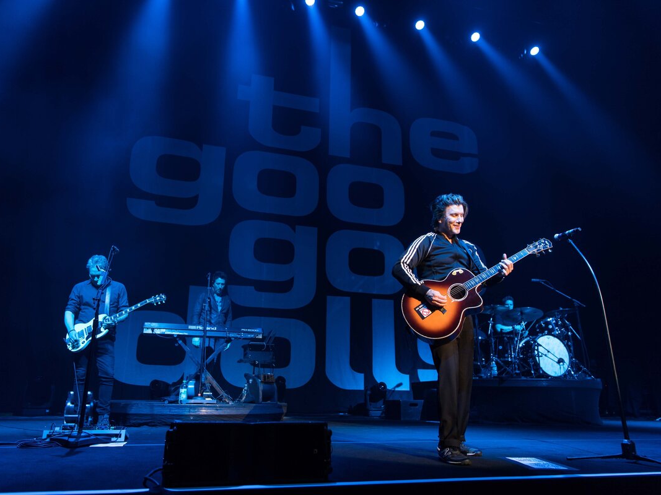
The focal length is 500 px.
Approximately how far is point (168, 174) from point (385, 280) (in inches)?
173

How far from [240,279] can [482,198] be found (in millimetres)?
5439

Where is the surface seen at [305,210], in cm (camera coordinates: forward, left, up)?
(926, 46, 68)

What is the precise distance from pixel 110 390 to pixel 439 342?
13.1 feet

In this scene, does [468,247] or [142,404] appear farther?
[142,404]

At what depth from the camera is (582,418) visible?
293 inches

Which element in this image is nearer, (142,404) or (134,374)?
(142,404)

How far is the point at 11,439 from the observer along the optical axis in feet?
14.2

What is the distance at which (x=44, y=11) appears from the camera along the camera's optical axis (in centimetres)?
849

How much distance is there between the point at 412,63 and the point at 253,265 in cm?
558

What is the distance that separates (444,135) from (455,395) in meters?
8.20

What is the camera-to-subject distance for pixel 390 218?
32.3 ft

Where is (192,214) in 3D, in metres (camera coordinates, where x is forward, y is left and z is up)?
(8.65, 2.37, 0.57)

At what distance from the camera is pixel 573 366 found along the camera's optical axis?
8706mm

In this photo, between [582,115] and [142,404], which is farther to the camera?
[582,115]

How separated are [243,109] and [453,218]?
657 cm

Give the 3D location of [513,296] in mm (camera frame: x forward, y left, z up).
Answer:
(10509, -3831, -1017)

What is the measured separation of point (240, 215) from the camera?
8899mm

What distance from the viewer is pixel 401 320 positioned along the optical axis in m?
9.60

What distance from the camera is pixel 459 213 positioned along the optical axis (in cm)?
378

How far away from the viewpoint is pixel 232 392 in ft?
27.2

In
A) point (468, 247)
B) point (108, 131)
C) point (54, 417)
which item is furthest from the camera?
point (108, 131)

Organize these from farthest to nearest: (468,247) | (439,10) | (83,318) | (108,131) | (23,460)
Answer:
(439,10), (108,131), (83,318), (468,247), (23,460)
